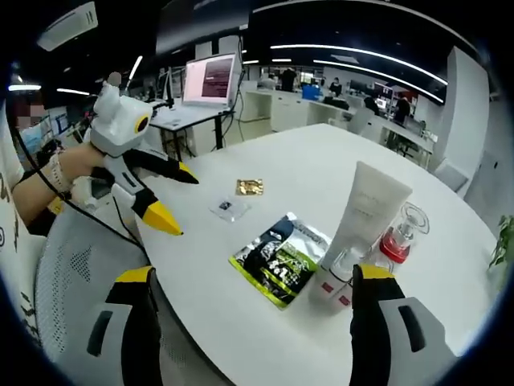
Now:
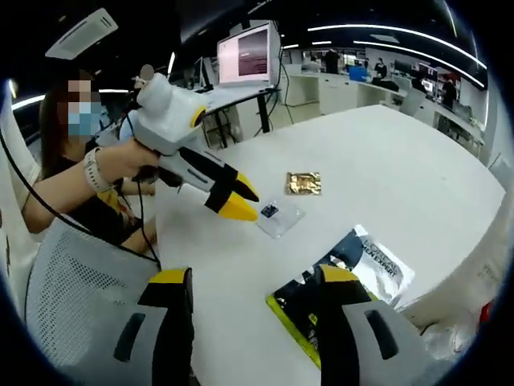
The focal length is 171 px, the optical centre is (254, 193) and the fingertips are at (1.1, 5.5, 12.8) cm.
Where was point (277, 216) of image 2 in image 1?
[231, 208]
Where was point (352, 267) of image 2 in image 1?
[286, 238]
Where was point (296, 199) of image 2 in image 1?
[244, 198]
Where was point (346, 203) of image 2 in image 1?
[282, 199]
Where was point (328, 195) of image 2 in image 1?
[270, 195]
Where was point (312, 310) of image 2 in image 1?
[263, 265]
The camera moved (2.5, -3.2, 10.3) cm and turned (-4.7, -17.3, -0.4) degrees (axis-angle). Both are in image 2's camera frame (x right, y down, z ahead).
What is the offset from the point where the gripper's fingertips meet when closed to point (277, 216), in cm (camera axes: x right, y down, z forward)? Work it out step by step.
Same point in image 1: (231, 208)
Lens distortion: small
Corrected for the turn = (231, 208) rotated by (4.7, 17.3, 0.4) degrees = (283, 194)
Disparity in y = 194 − 216 = -22 px
Pixels from centre = 194 − 193 = 1 px
Depth = (focal length × move down − pixels from centre × move ahead) / disparity = (171 × (-3.2) − 1 × 10.3) / (-22) = (-547.2 − 10.3) / (-22) = -557.5 / (-22) = 25.3 cm
Right of the camera ≈ 3.6 cm
Down from the camera ≈ 3.4 cm
Offset = (right, down, depth) − fingertips = (3.6, 3.4, 25.3) − (1.1, 5.5, 12.8) = (2.5, -2.1, 12.5) cm
Between the fingers? no
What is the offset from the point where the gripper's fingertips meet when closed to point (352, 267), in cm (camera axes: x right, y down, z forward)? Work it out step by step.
Same point in image 1: (286, 238)
Lens distortion: too large to triangulate
Depth by eye ≈ 16.5 cm
Right of the camera ≈ 11.8 cm
Down from the camera ≈ 8.8 cm
Offset = (right, down, depth) − fingertips = (11.8, 8.8, 16.5) − (1.1, 5.5, 12.8) = (10.7, 3.3, 3.7) cm
Between the fingers? no
